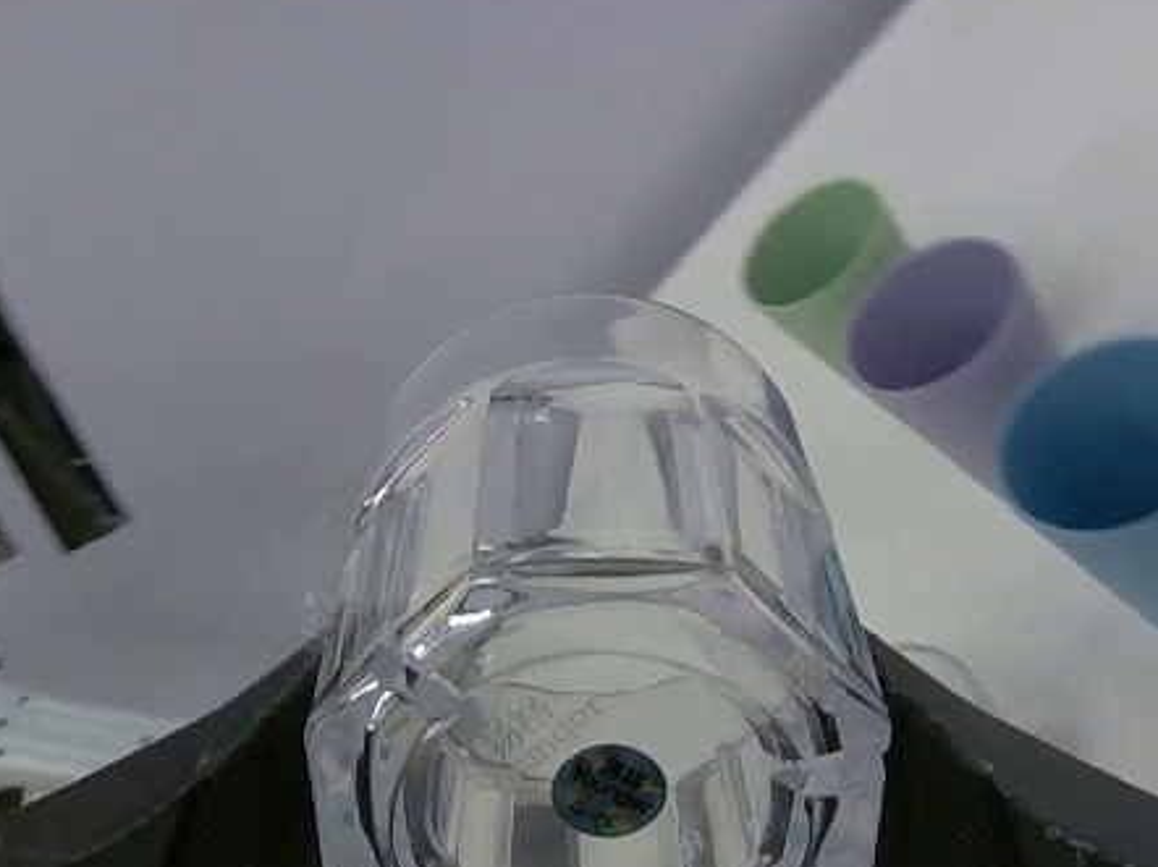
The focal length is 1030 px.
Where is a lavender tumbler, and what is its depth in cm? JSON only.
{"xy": [949, 339], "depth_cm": 51.2}
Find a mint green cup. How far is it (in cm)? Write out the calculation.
Position in the image: (821, 252)
Endpoints: (789, 331), (864, 184)
Apparent size = sqrt((864 - 789)^2 + (331 - 184)^2) = 165 px
Real size: about 9.0 cm
Depth = focal length * real size / apparent size = 1030 * 9.0 / 165 = 56.2 cm
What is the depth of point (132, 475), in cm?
81.7
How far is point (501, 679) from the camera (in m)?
0.104
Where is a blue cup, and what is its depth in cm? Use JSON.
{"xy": [1130, 467], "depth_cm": 43.2}
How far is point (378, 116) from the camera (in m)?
0.760
